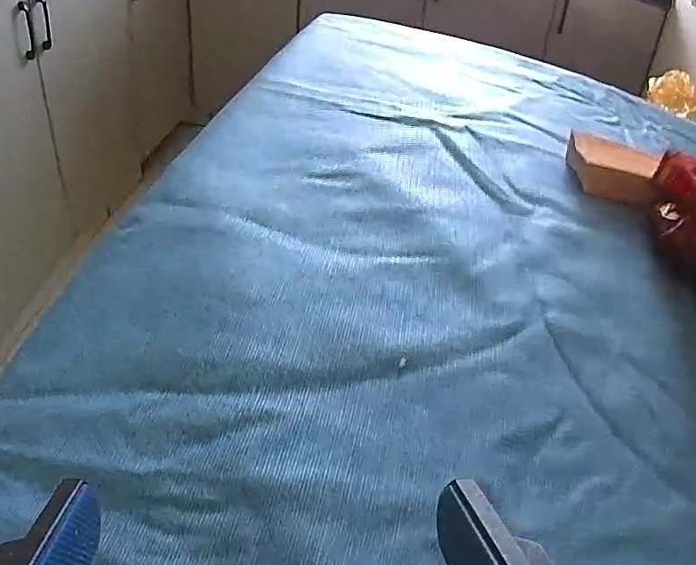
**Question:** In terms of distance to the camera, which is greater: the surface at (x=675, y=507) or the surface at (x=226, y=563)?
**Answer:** The surface at (x=675, y=507).

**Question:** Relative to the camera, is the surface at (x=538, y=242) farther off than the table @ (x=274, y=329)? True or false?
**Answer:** True.

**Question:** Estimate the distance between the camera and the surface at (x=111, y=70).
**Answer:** Around 47 inches.

